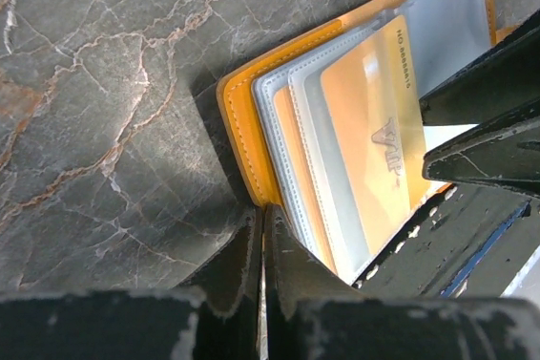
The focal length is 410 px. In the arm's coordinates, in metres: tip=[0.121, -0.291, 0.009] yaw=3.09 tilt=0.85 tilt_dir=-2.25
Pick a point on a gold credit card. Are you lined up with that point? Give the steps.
Gold credit card: at (367, 81)
Going straight down, the gripper lands at: (256, 211)
Error right in the image: about 0.043 m
Error up in the image: about 0.046 m
Image right, in the arm's axes = (cos(yaw), sin(yaw)) = (cos(3.09), sin(3.09)) = (-0.999, 0.052)
Image up, in the arm's axes = (-sin(yaw), cos(yaw)) = (-0.052, -0.999)
Move = error right * image right + error up * image up = 0.043 * (-0.999, 0.052) + 0.046 * (-0.052, -0.999) = (-0.045, -0.044) m
Target = tip + move = (0.121, -0.291) + (-0.045, -0.044) = (0.076, -0.335) m
Distance to move = sqrt((-0.045)^2 + (-0.044)^2) = 0.063 m
Lined up (within 0.02 m)? 0.063 >= 0.02, so no
